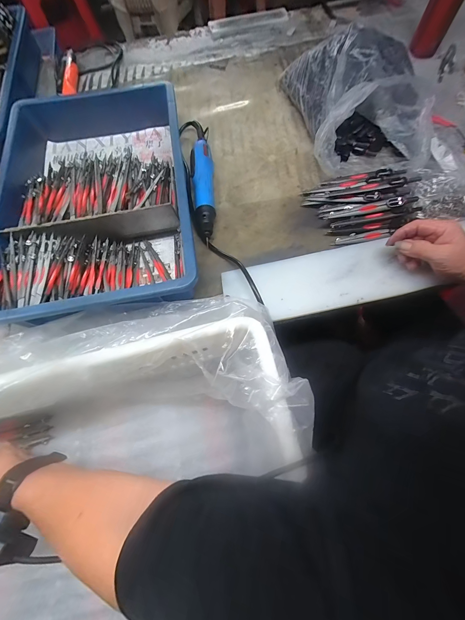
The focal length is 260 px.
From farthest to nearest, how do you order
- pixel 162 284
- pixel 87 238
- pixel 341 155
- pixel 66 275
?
pixel 341 155 > pixel 87 238 > pixel 66 275 > pixel 162 284

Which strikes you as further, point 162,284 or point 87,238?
point 87,238

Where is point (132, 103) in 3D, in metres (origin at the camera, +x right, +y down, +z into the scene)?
(-0.198, -0.408, 0.512)

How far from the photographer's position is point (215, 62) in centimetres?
63.4

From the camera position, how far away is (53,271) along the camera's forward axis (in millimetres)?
357

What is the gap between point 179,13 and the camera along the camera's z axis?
131.2 centimetres

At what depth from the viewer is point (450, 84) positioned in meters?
0.539

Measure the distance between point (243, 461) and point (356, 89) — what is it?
58.9 cm

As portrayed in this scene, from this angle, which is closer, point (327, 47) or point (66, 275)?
point (66, 275)

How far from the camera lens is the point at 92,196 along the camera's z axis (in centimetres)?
39.0

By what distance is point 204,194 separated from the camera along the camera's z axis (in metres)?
0.435

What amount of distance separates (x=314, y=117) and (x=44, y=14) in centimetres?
189.2

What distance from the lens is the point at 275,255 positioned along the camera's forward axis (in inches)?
16.19

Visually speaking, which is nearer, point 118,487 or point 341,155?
point 118,487

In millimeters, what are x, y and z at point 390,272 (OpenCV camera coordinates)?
(234, -56, 382)

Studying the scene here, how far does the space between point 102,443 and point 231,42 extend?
3.072 ft

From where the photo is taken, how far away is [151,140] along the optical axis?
0.526 meters

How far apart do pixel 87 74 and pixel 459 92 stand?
82.8cm

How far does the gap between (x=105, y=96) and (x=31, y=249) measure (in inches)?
14.21

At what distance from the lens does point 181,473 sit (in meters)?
0.330

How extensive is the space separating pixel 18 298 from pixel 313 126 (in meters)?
0.570

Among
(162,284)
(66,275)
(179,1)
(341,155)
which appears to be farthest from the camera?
(179,1)

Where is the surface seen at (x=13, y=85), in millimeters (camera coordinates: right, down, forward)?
(-424, -434, 500)
